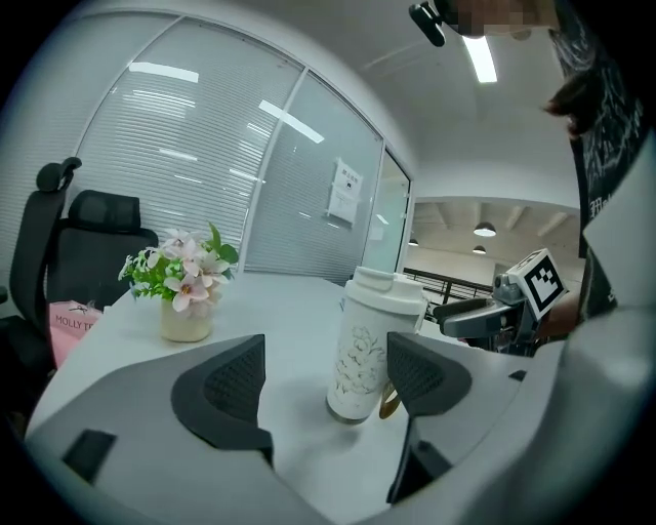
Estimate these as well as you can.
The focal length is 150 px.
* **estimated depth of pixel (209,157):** 60.1 centimetres.
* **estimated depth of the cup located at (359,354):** 13.5 centimetres.
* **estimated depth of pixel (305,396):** 18.4 centimetres.
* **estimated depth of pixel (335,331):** 40.8 centimetres.
